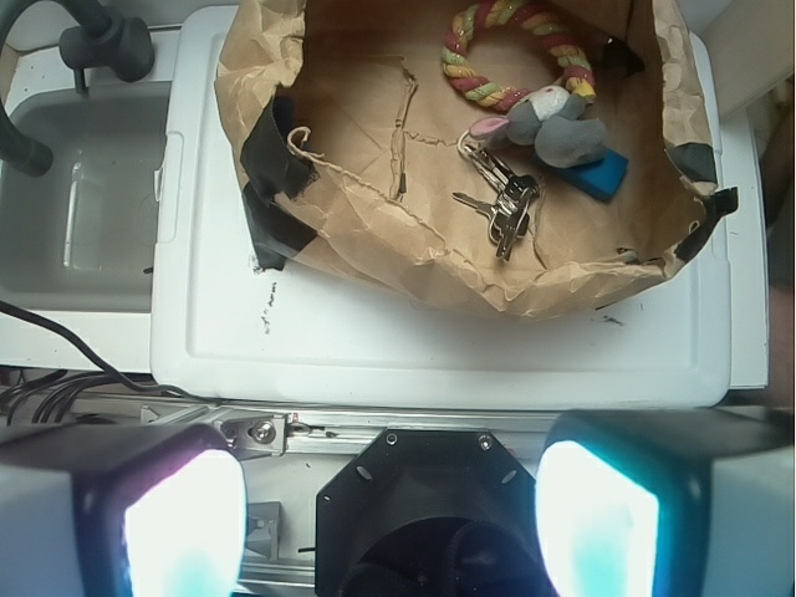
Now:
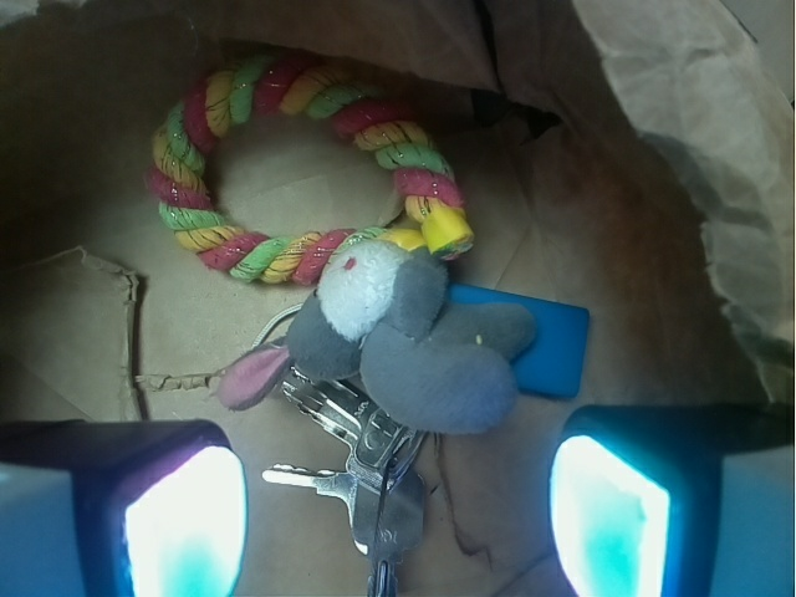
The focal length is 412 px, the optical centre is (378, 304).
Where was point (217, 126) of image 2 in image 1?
[489, 22]
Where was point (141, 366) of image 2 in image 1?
[405, 125]
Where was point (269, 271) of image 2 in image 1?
[488, 97]
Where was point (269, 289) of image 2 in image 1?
[477, 109]
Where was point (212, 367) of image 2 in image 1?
[440, 137]
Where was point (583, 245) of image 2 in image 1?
[635, 134]
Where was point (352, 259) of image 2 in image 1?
[550, 88]
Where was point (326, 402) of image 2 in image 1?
[493, 168]
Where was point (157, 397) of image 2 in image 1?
[411, 142]
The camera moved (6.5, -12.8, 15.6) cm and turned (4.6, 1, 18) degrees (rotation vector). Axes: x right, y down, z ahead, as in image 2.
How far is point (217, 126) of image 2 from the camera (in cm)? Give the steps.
In image 1: (489, 22)
Lens distortion: too large to triangulate
Depth ≈ 13.4 cm
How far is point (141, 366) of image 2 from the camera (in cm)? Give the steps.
In image 1: (405, 125)
Lens distortion: small
Without the rotation = (405, 125) rotated by (-4.6, -1, -18) degrees = (347, 164)
Disparity in x = 347 − 141 = 206 px
Pixels from centre = 347 − 378 = -31 px
Depth = (focal length × move right − pixels from centre × move ahead) / disparity = (412 × 6.5 − (-31) × 15.6) / 206 = (2678 − (-483.6)) / 206 = 3161.6 / 206 = 15.3 cm
